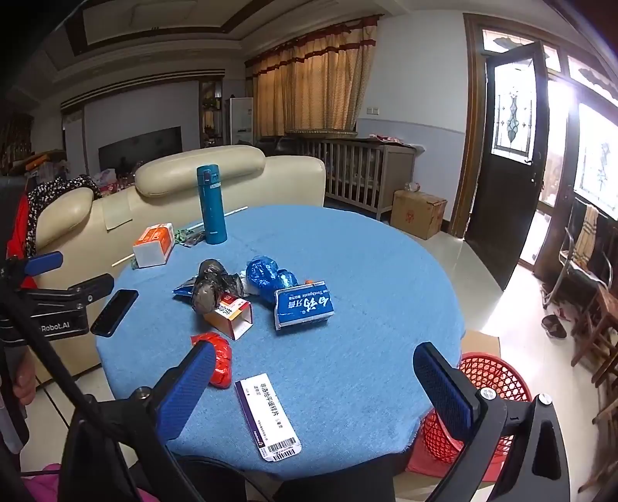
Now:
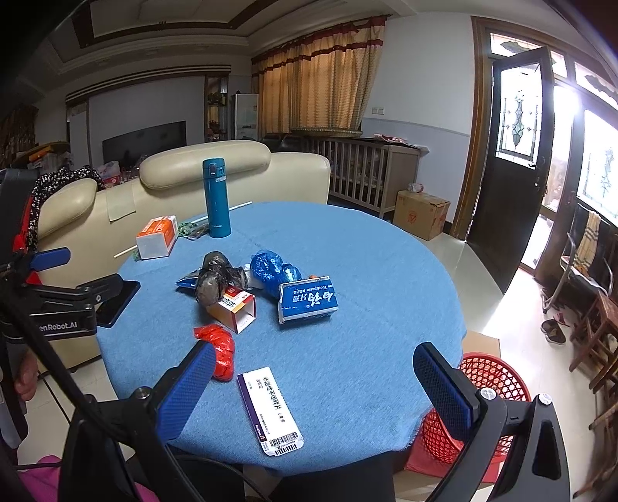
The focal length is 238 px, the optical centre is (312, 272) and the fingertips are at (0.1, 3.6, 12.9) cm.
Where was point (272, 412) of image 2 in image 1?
[270, 418]
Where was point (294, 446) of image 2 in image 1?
[292, 451]
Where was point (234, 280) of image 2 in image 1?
[230, 287]
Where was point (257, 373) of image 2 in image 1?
[254, 380]
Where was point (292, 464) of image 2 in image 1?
[292, 468]
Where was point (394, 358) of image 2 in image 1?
[393, 360]
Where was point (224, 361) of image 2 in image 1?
[221, 369]
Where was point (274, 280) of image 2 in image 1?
[270, 286]
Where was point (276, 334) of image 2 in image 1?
[273, 340]
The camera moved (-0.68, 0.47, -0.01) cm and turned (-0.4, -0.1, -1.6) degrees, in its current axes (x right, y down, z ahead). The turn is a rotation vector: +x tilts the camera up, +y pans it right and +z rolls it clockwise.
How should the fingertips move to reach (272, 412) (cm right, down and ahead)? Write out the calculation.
Match in image 1: (270, 418)
Lens distortion: too large to triangulate
Depth ≈ 23.0 cm
Right of the camera ≈ -4.5 cm
Down from the camera ≈ 15.6 cm
Offset = (right, down, depth) - fingertips = (-4.5, 15.6, 23.0) - (0.1, 3.6, 12.9) = (-4.6, 12.0, 10.1) cm
Is that point where the fingertips would close? no
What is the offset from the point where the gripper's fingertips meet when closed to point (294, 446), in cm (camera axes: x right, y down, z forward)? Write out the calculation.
Match in image 1: (292, 451)
Lens distortion: too large to triangulate
Depth ≈ 20.3 cm
Right of the camera ≈ -2.0 cm
Down from the camera ≈ 18.5 cm
Offset = (right, down, depth) - fingertips = (-2.0, 18.5, 20.3) - (0.1, 3.6, 12.9) = (-2.1, 14.9, 7.4) cm
Is that point where the fingertips would close? no
